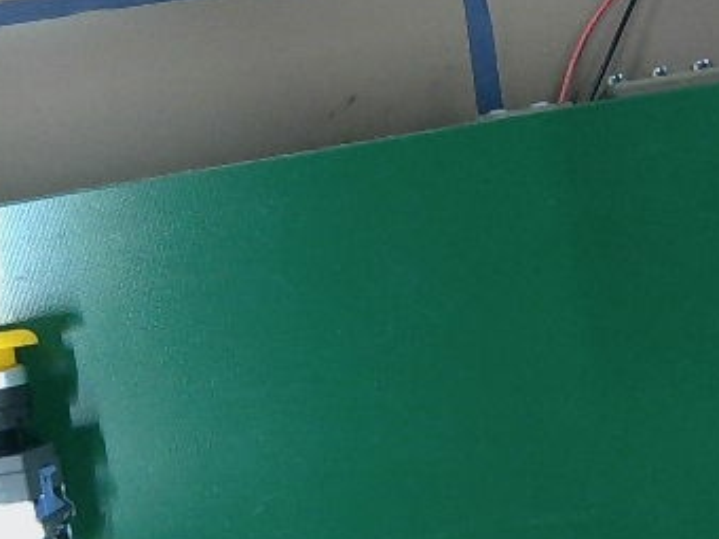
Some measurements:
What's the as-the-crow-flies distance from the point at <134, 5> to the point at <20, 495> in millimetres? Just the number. 207
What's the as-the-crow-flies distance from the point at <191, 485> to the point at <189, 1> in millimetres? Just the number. 201
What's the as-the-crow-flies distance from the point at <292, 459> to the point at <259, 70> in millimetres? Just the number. 167
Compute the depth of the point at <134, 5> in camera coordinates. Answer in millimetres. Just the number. 412
